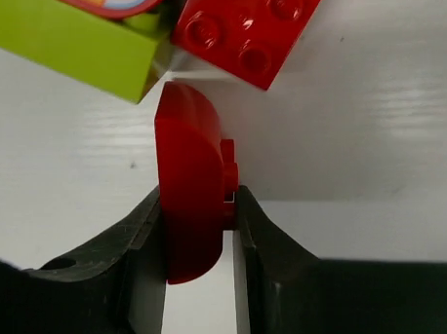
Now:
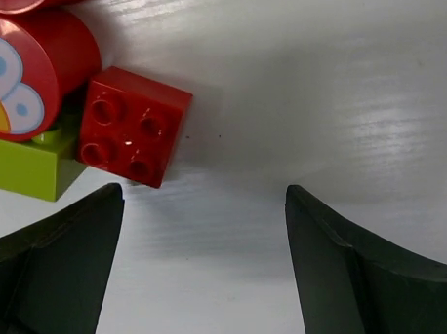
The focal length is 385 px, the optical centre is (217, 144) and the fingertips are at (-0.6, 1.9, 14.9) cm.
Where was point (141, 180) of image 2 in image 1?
[247, 77]
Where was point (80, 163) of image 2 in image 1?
[175, 46]
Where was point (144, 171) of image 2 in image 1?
[258, 65]
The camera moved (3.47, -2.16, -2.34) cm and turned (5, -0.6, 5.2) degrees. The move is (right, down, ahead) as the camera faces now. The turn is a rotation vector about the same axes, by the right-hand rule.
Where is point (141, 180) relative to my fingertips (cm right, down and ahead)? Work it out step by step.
Same point in image 1: (247, 77)
Lens distortion: small
Without the rotation = (247, 77) rotated by (-5, 0.6, -5.2) degrees = (246, 109)
Shift in x = 246 - 141 = 105 px
Pixels from centre = 246 - 217 = 29 px
Depth = (focal length * move right - pixels from centre * move ahead) / shift = (385 * 3.47 - 29 * (-2.34)) / 105 = (1335.95 - (-67.86)) / 105 = 1403.81 / 105 = 13.4 cm
Right of the camera = (x - centre x) * depth / focal length = (141 - 217) * 13.4 / 385 = -2.6 cm
Down from the camera = (y - centre y) * depth / focal length = (180 - 144) * 13.4 / 385 = 1.3 cm
From the fingertips = (right, down, depth) - fingertips = (-2.6, 1.3, 13.4) - (-0.6, 1.9, 14.9) = (-2.0, -0.6, -1.5) cm
If I closed now, would that point be between the fingertips? maybe
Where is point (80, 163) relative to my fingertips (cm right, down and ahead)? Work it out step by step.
Same point in image 1: (175, 46)
Lens distortion: small
Without the rotation = (175, 46) rotated by (-5, 0.6, -5.2) degrees = (173, 85)
Shift in x = 173 - 80 = 93 px
Pixels from centre = 173 - 217 = -44 px
Depth = (focal length * move right - pixels from centre * move ahead) / shift = (385 * 3.47 - (-44) * (-2.34)) / 93 = (1335.95 - 102.96) / 93 = 1232.99 / 93 = 13.3 cm
Right of the camera = (x - centre x) * depth / focal length = (80 - 217) * 13.3 / 385 = -4.7 cm
Down from the camera = (y - centre y) * depth / focal length = (163 - 144) * 13.3 / 385 = 0.7 cm
From the fingertips = (right, down, depth) - fingertips = (-4.7, 0.7, 13.3) - (-0.6, 1.9, 14.9) = (-4.1, -1.2, -1.6) cm
If I closed now, would that point be between the fingertips? no
